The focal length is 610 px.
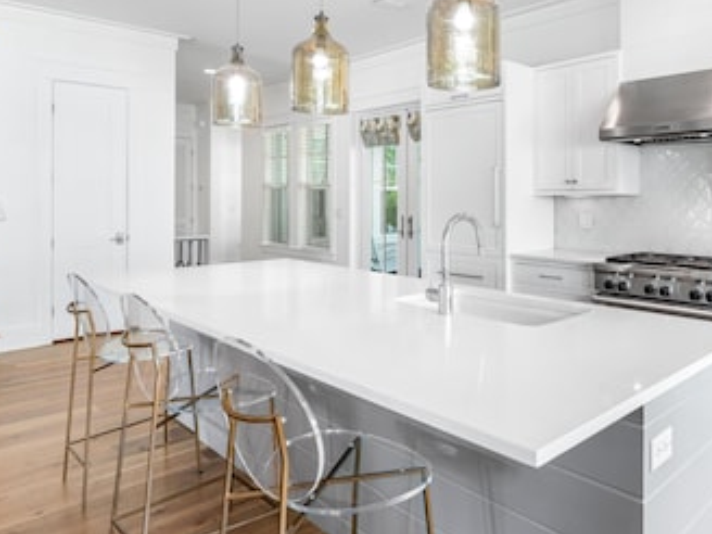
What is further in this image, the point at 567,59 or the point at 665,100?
the point at 567,59

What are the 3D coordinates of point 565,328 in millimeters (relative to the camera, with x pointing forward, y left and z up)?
(1835, -649, -188)

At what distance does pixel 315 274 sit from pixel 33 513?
1493 millimetres

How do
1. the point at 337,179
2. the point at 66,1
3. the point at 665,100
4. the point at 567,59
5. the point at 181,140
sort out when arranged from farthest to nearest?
1. the point at 181,140
2. the point at 337,179
3. the point at 66,1
4. the point at 567,59
5. the point at 665,100

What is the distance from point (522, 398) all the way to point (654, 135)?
2.68m

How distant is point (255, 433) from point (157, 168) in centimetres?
445

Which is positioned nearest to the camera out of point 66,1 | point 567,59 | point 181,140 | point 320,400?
point 320,400

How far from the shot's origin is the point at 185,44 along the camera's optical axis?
6357mm

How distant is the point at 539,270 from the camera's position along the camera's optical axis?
13.4 ft

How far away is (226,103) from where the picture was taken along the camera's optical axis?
2954 mm

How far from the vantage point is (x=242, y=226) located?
897cm

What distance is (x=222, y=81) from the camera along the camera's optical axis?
294 centimetres

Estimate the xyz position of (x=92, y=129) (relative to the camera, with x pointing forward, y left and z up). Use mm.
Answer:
(5847, 2287, 1263)

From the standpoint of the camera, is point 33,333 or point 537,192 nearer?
point 537,192

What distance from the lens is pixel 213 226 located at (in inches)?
354

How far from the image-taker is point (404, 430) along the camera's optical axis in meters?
1.95

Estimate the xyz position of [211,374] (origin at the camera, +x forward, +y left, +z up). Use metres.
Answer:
(2.96, 0.61, -0.46)

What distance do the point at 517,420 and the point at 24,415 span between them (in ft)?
11.9

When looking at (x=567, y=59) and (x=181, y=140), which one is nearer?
(x=567, y=59)

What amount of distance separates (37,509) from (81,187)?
361 cm

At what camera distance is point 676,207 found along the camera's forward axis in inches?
147

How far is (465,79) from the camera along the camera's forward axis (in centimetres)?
188

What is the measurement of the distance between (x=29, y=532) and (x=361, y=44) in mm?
4758
